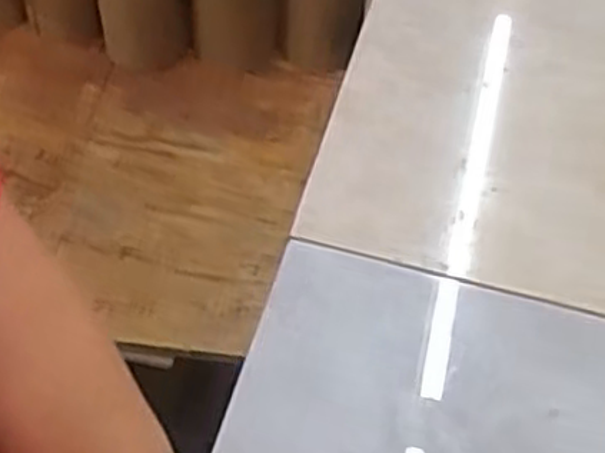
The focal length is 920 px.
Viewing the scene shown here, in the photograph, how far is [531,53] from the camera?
1.866 ft

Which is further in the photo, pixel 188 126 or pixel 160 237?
pixel 188 126

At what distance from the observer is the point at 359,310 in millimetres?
456

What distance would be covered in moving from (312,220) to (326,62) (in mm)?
457

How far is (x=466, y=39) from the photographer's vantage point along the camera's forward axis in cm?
57.7

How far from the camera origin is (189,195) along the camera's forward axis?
0.82m

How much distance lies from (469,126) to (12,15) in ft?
1.90

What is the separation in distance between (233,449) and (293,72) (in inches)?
22.74

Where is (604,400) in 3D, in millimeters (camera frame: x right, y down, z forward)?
(137, 80, 429)

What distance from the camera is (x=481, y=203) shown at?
495 millimetres

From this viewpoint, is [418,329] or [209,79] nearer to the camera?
[418,329]

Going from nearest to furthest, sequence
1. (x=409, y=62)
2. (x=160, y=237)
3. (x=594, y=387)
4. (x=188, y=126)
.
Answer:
(x=594, y=387) → (x=409, y=62) → (x=160, y=237) → (x=188, y=126)

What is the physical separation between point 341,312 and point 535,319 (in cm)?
9.5

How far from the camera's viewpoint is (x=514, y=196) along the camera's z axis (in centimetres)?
49.9

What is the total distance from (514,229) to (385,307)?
8.5cm

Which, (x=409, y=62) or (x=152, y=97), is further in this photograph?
(x=152, y=97)

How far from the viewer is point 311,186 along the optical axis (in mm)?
493

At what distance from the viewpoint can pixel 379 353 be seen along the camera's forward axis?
44.1 centimetres

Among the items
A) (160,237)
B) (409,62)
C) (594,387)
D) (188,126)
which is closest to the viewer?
(594,387)

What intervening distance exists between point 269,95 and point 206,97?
62 mm

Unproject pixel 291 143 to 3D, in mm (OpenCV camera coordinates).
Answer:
(-11, -78, 864)

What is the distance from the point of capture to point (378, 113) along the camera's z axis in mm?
537

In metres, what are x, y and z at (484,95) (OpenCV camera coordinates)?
(0.107, -0.078, 0.552)
